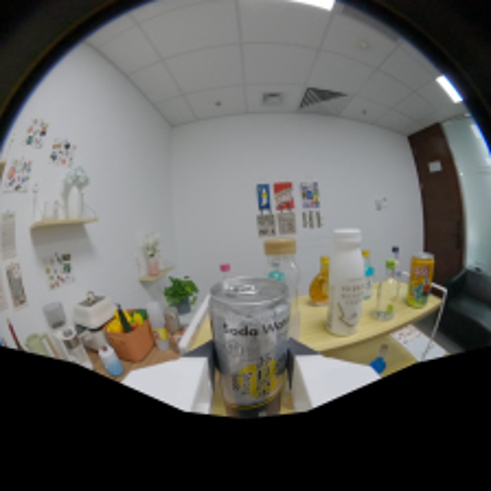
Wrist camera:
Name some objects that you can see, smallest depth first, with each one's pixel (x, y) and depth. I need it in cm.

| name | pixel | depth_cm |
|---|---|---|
| clear glass bottle | [281, 253] | 21.3 |
| white plastic bottle | [347, 286] | 21.4 |
| clear glass bottle | [389, 288] | 22.3 |
| clear glass bottle | [369, 270] | 31.5 |
| yellow liquid bottle | [318, 290] | 33.3 |
| brown basket | [134, 345] | 56.3 |
| white plastic bottle | [154, 312] | 66.4 |
| green potted plant | [180, 292] | 138.0 |

